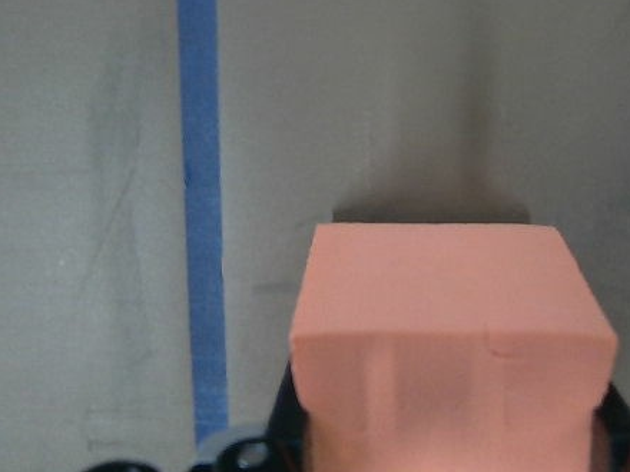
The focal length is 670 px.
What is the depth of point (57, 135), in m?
0.177
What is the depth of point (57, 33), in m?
0.172
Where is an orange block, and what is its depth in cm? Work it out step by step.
Position in the image: (454, 343)
Edge pixels: (292, 354), (614, 354)
Size in pixels = 614 - 292 = 322 px
True size ~ 6.0 cm
Depth = focal length * true size / size in pixels = 670 * 6.0 / 322 = 12.5 cm
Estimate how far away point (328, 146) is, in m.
0.177
